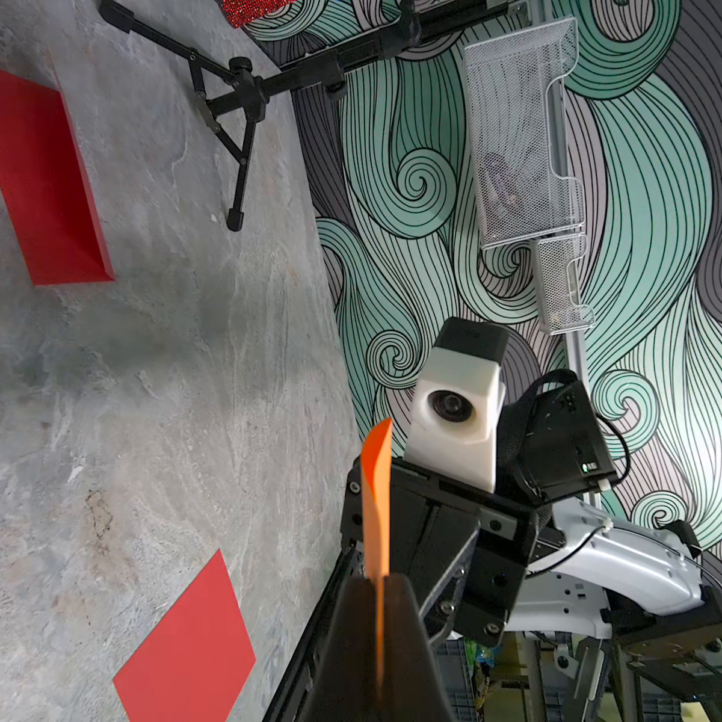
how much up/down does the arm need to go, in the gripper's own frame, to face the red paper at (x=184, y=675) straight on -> 24.6 centimeters down.
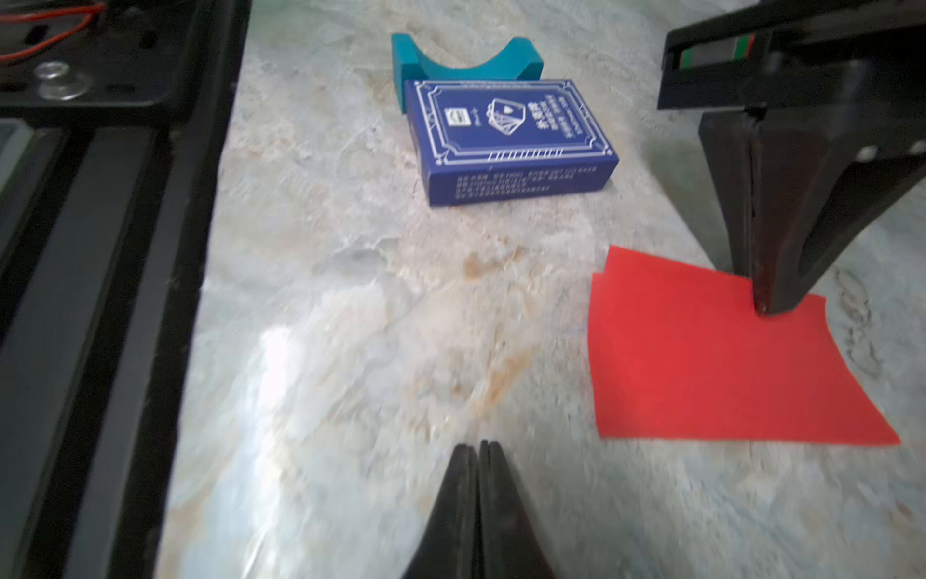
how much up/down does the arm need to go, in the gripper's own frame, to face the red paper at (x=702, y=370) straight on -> 0.4 centimeters up.
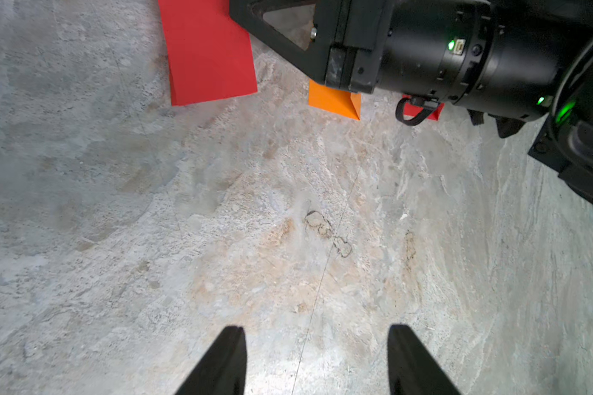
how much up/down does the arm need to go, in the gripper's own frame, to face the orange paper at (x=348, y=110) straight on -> 1.5 centimeters up.
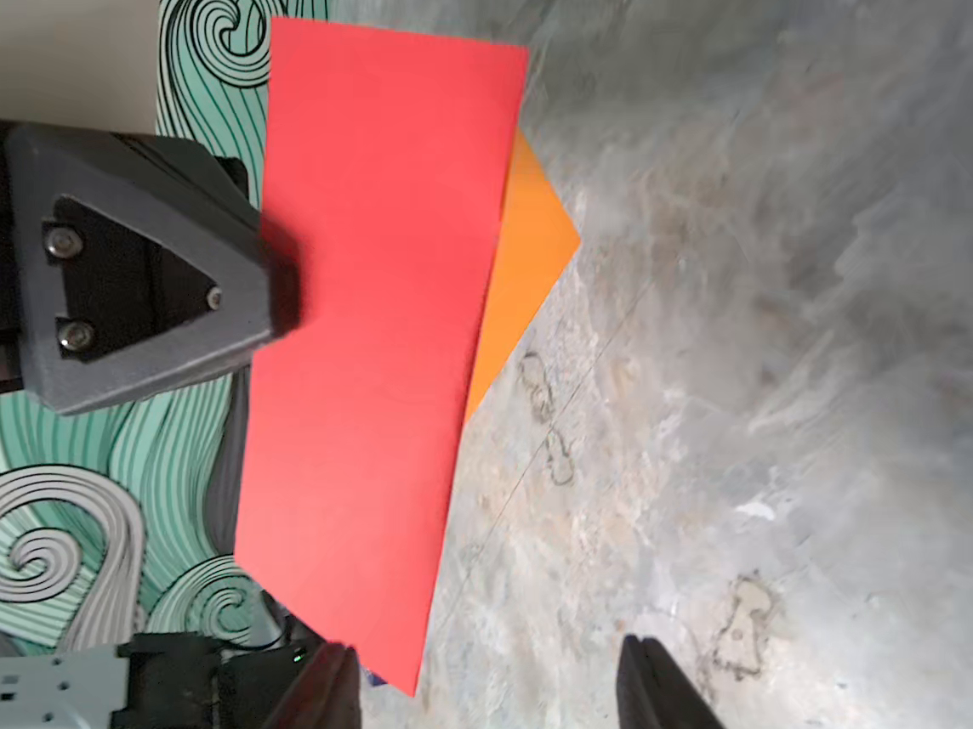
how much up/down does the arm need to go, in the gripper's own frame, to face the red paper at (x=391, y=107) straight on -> 8.0 centimeters up.
